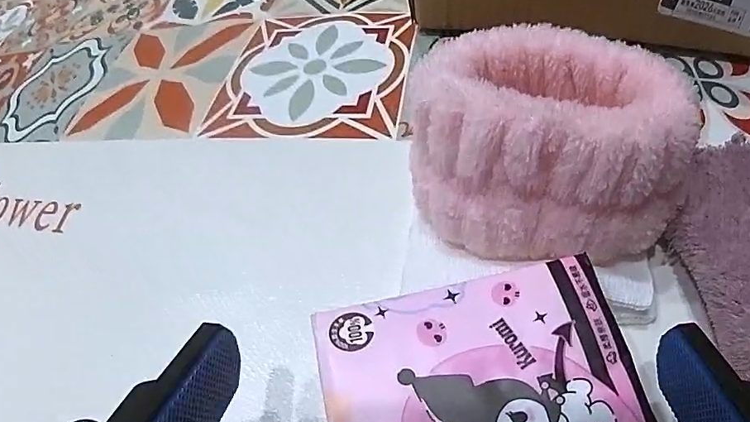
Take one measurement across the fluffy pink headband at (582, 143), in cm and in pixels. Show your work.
Physical size ≈ 7.4 cm
Endpoints: (414, 139), (694, 146)
Size in the image = √((694 - 414)² + (146 - 139)²) = 280 px
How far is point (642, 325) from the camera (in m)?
0.137
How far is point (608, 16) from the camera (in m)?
0.216
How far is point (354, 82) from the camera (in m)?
0.217
